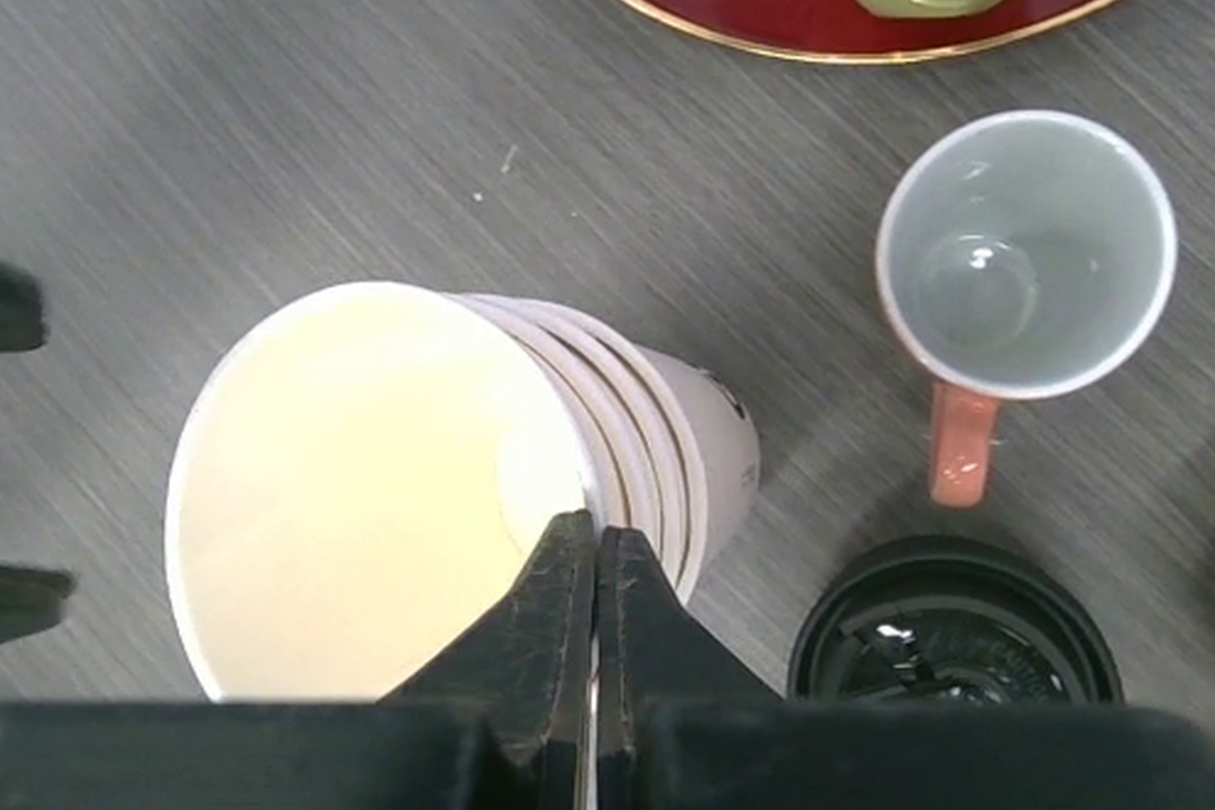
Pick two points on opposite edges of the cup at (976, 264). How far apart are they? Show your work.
Actual size ≈ 6.5 cm
Edges: (900, 185), (1089, 381)
Size in pixels = √((1089 − 900)² + (381 − 185)²) = 272 px
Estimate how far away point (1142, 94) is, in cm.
30.2
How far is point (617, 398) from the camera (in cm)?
17.9
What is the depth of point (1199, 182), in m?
0.300
